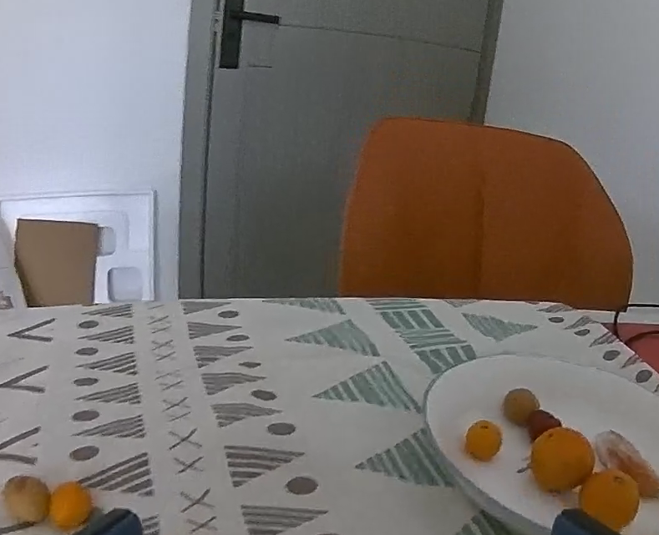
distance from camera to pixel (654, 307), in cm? About 76.2 cm from the camera.
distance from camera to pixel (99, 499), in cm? About 32.2 cm from the camera.
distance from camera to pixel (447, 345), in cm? About 53.4 cm from the camera.
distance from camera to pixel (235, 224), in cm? About 180.2 cm from the camera.
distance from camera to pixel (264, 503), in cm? About 33.6 cm from the camera.
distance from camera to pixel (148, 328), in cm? About 52.4 cm from the camera.
